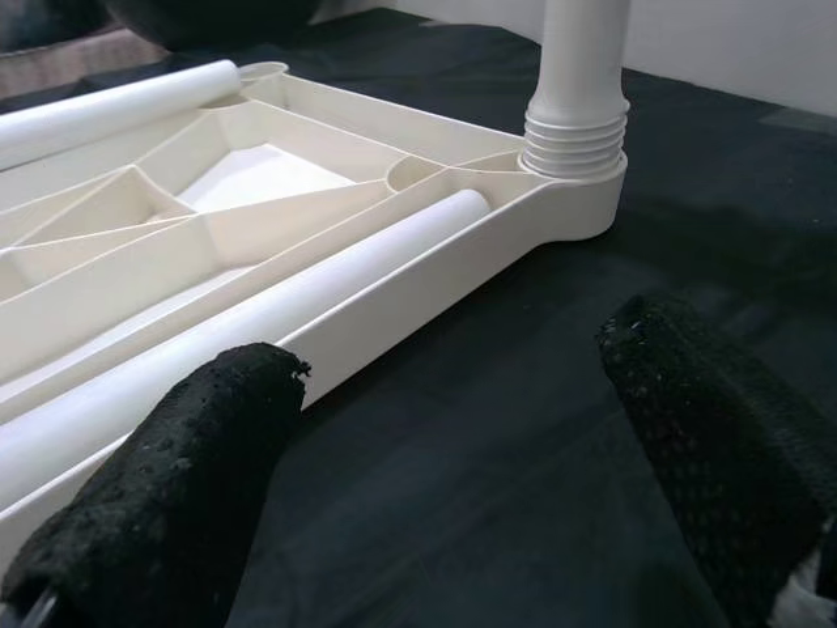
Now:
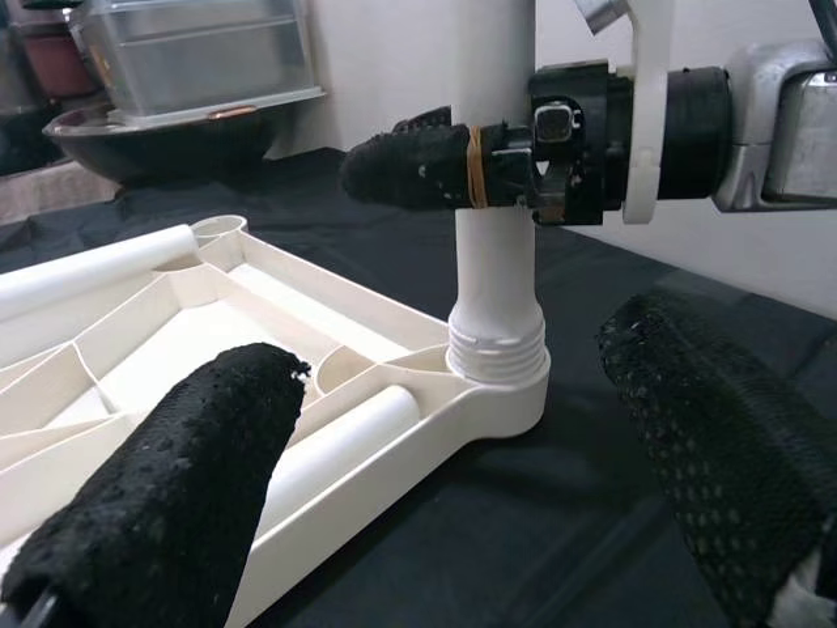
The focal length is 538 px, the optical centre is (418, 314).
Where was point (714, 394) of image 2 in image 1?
on the gripper
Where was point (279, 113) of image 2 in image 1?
out of view
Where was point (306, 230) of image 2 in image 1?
[365, 76]
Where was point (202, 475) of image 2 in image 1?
on the gripper
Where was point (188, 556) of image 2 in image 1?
on the gripper
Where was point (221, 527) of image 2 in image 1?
on the gripper
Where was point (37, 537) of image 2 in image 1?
on the gripper
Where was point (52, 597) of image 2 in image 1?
on the gripper
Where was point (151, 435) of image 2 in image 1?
on the gripper
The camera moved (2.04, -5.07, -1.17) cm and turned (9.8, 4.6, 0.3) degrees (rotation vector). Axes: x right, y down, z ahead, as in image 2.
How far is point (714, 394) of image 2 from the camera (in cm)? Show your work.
Same point in image 1: it moves with the camera, so can't triangulate
Depth by eye ≈ 7.1 cm
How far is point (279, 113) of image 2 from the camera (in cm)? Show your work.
Same point in image 1: out of view, so can't triangulate
Depth by eye ≈ 76.6 cm
